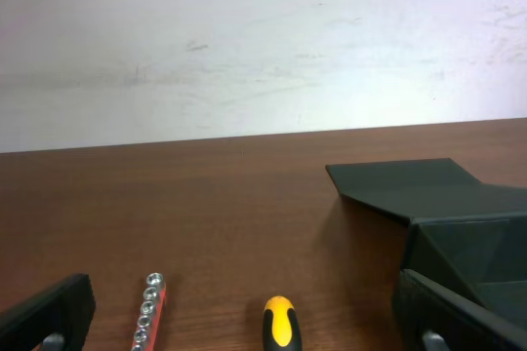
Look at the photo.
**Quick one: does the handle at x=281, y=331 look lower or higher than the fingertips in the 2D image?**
The handle at x=281, y=331 is lower in the 2D image.

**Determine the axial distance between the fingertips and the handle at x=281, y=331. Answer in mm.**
Approximately 86 millimetres.

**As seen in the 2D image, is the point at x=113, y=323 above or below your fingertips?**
The point at x=113, y=323 appears below the fingertips in the 2D image.

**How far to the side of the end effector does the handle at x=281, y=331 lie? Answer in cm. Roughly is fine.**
That's 3 centimetres to the right.

